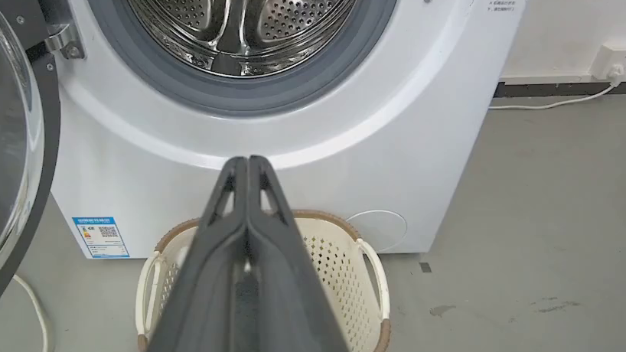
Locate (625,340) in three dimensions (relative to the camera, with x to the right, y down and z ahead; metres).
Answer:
(0.472, 0.250, 0.637)

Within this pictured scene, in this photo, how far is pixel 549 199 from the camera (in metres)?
0.853

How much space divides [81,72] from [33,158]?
192 millimetres

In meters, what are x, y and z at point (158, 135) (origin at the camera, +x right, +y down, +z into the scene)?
(-0.213, -0.055, 0.482)

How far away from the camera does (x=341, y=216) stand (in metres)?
0.601

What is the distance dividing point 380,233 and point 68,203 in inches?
19.59

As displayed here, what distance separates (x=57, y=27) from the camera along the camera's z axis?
0.362 m

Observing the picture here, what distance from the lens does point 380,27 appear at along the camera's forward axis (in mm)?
422

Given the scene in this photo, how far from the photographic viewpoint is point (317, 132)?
507mm

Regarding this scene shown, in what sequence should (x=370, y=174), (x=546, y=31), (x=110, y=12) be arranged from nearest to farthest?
(x=110, y=12) → (x=370, y=174) → (x=546, y=31)

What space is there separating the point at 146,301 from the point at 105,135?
0.225 metres

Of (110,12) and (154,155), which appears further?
(154,155)

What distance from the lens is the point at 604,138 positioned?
1021mm

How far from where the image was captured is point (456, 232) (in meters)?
0.771

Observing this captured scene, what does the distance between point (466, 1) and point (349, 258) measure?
0.363 metres

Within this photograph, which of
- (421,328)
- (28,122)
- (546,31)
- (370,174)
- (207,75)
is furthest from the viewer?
(546,31)

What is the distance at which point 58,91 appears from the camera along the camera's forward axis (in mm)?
370

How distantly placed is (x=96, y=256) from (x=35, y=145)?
424 millimetres

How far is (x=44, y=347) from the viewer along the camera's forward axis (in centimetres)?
53.7

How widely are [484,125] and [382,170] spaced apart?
623mm

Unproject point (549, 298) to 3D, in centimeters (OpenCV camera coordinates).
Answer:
(38.3, 19.9, 68.2)

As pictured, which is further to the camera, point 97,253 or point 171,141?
point 97,253

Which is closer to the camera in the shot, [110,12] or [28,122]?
[28,122]
